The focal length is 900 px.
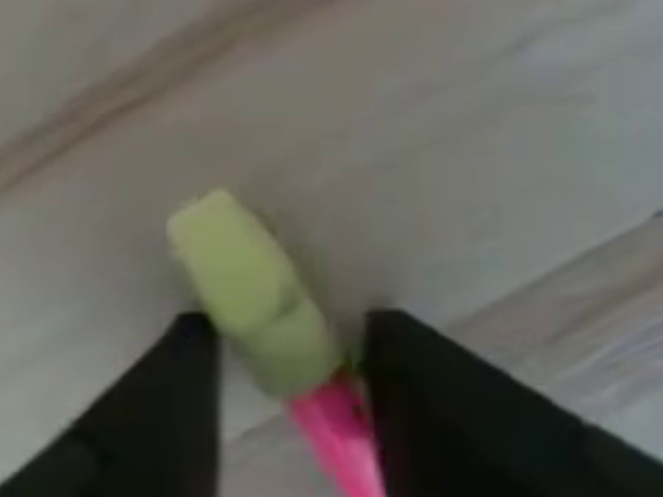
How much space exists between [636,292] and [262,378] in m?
0.043

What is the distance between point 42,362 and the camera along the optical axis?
104 mm

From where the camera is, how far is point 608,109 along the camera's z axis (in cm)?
9.8

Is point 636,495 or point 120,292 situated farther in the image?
point 120,292

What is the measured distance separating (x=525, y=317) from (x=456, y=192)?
1.8cm

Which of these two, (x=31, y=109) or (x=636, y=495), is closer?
(x=636, y=495)

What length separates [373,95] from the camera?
95mm

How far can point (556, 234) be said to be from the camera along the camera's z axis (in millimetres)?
104

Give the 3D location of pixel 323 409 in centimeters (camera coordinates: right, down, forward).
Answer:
(-0.1, 1.9, 10.8)

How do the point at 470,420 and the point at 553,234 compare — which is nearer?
the point at 470,420

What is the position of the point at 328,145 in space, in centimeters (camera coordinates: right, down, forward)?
(-0.1, -1.1, 9.7)

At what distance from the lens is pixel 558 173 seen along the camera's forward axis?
0.330 feet

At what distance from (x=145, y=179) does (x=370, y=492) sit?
0.048 metres

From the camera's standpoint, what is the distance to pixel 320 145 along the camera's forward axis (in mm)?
97

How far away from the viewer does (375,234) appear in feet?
0.333

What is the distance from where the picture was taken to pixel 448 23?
0.306ft

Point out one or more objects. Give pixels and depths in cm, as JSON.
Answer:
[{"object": "yellow eraser", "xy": [251, 290], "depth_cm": 9.9}]
